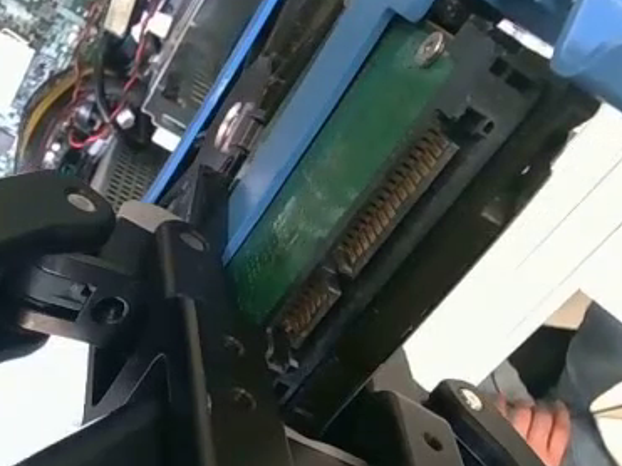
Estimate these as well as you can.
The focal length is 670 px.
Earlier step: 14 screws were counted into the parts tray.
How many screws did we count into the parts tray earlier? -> 14 screws
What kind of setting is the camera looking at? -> Opened-up electronics, with circuit boards and wiring
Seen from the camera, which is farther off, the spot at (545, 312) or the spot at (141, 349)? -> spot at (545, 312)
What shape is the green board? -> It's a long, narrow rectangular strip.
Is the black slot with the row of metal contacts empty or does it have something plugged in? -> It's empty, with its contacts exposed.
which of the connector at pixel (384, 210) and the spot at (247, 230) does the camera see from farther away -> spot at (247, 230)
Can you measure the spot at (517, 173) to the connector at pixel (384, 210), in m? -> 0.019
